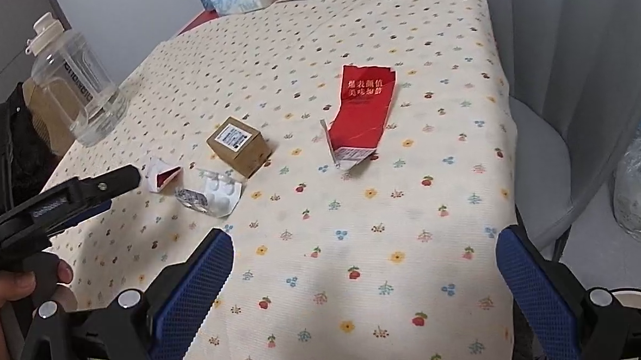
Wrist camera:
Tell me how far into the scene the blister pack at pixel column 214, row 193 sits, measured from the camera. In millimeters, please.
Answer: Around 252 millimeters.
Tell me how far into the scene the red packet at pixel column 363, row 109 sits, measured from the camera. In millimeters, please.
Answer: Around 273 millimeters.
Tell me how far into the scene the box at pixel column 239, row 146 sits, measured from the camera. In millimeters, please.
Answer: Around 246 millimeters.
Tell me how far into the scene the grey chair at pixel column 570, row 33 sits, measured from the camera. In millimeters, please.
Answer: Around 469 millimeters.
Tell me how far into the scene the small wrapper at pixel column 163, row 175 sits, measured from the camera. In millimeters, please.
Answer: Around 272 millimeters.
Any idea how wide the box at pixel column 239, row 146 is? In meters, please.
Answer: Around 0.036 meters.
